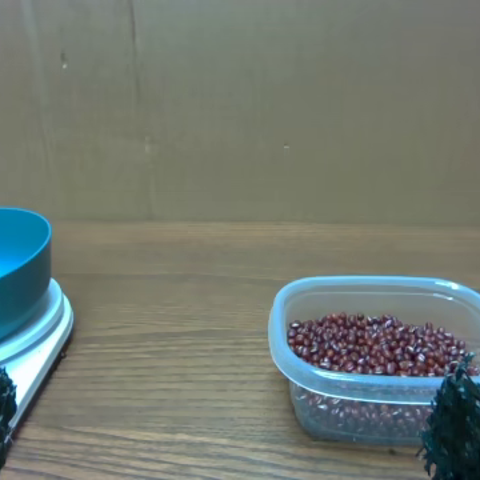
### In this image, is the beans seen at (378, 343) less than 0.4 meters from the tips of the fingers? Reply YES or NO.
YES

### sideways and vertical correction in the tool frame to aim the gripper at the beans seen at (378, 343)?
right by 0.108 meters / down by 0.127 meters

